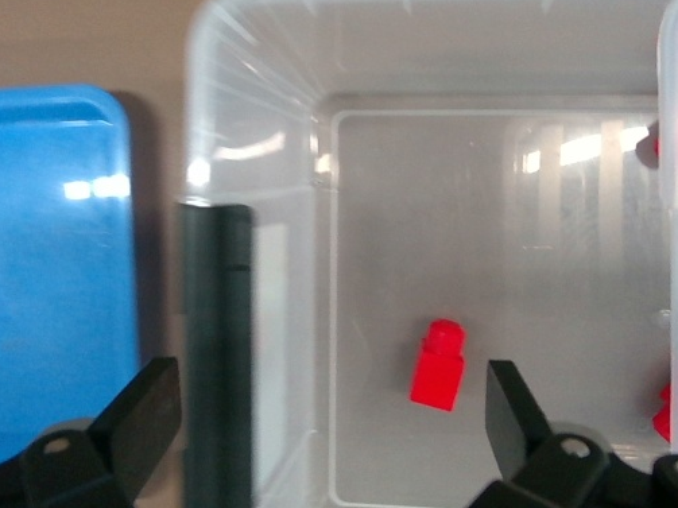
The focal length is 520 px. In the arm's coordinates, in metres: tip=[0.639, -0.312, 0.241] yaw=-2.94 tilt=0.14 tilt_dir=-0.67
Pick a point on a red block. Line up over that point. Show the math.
Red block: at (438, 364)
Spot straight below the gripper: (380, 279)
Error right in the picture ≈ 0.042 m
Error up in the picture ≈ -0.055 m
Picture right, in the arm's axes = (cos(yaw), sin(yaw)) = (cos(-2.94), sin(-2.94)) = (-0.980, -0.200)
Picture up, in the arm's axes = (-sin(yaw), cos(yaw)) = (0.200, -0.980)
Move = error right × picture right + error up × picture up = 0.042 × (-0.980, -0.200) + (-0.055) × (0.200, -0.980) = (-0.052, 0.045) m
New position = tip + move = (0.639, -0.312) + (-0.052, 0.045) = (0.587, -0.267) m
Distance to move = √((-0.052)² + 0.045²) = 0.069 m
Already lined up (within 0.02 m)? 0.069 ≥ 0.02, so no
